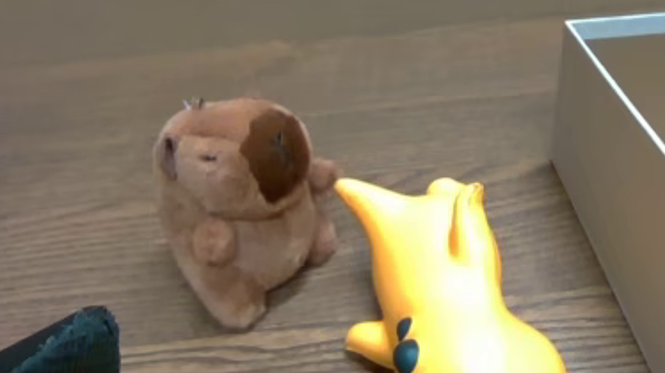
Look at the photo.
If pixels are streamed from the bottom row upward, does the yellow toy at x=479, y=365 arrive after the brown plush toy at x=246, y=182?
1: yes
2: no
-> 2: no
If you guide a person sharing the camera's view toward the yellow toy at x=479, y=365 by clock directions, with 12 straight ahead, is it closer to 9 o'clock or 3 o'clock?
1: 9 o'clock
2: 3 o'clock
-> 2: 3 o'clock
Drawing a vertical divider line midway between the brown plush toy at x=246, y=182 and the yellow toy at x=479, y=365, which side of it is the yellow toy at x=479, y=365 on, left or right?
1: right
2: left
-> 1: right
